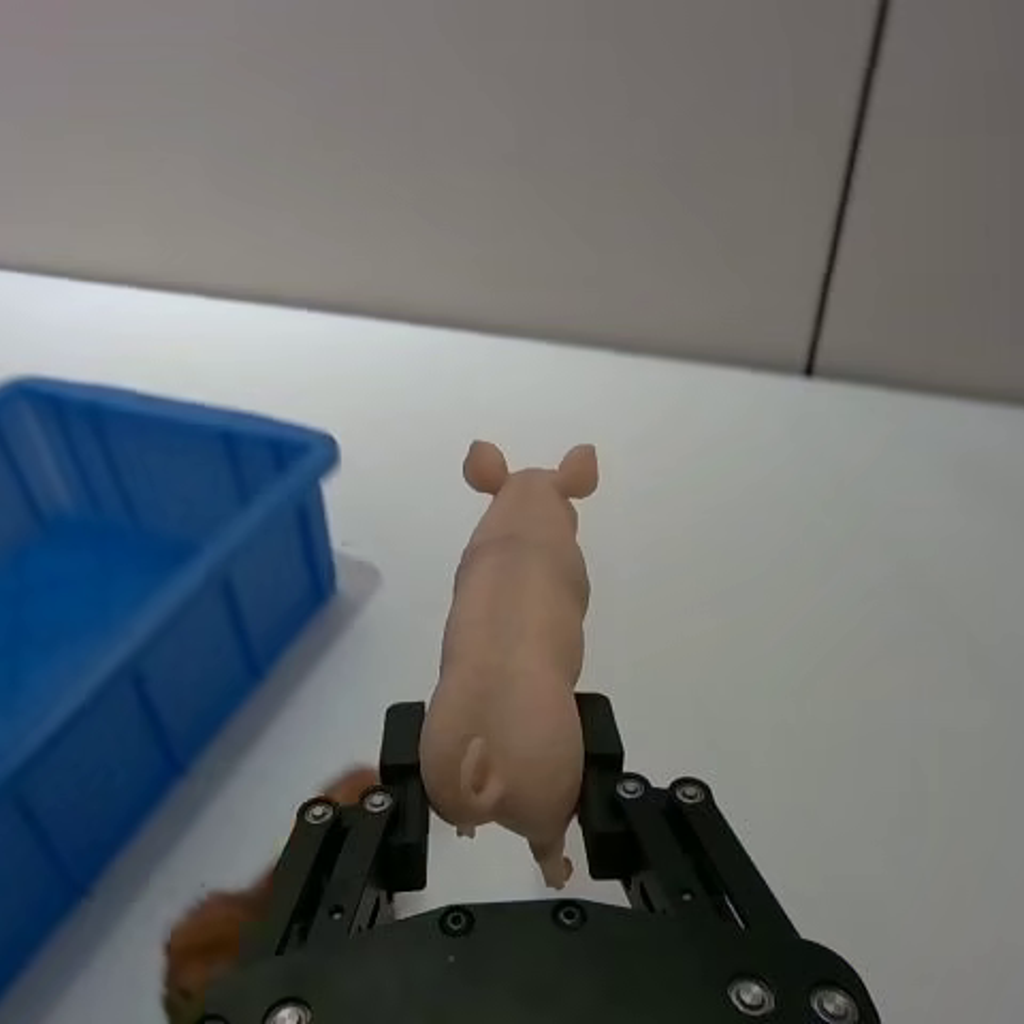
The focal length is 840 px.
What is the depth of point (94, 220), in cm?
63.1
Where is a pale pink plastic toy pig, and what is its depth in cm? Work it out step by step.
Location: (519, 609)
Endpoints: (442, 658), (581, 666)
Apparent span = sqrt((581 - 442)^2 + (666 - 658)^2) = 139 px
True span: about 2.7 cm
Distance = focal length * true span / apparent span = 840 * 2.7 / 139 = 16.3 cm
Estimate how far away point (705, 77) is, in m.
0.43
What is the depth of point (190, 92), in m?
0.54
